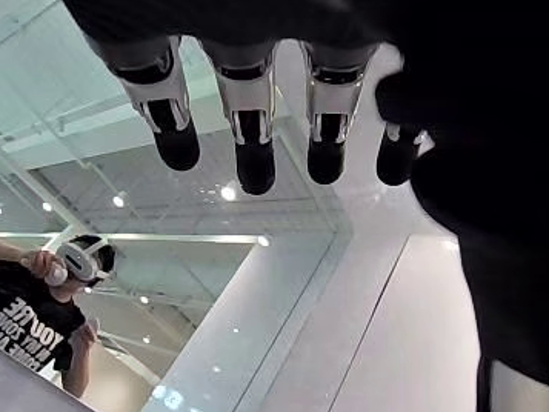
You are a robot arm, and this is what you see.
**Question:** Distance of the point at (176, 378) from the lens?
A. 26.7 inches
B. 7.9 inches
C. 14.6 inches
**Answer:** A

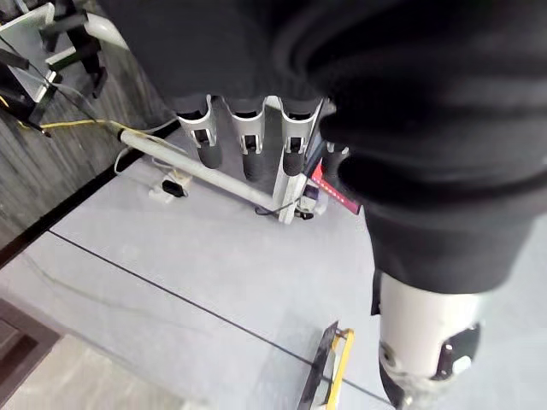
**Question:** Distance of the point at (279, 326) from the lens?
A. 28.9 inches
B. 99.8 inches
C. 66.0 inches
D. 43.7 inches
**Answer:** A

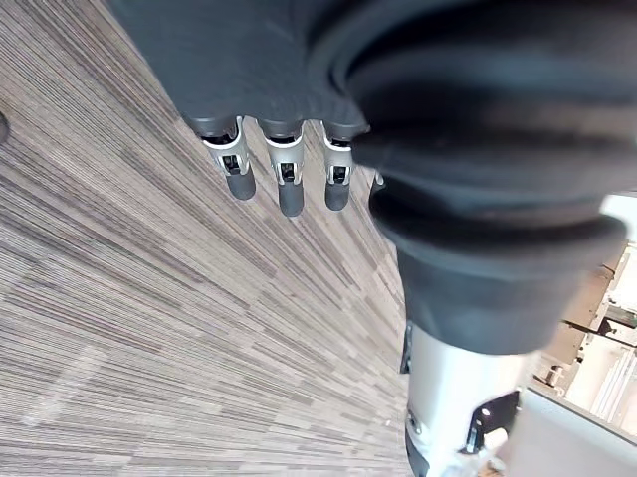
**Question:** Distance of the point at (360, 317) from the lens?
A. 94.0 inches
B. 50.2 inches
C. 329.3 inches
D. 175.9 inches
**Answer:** B

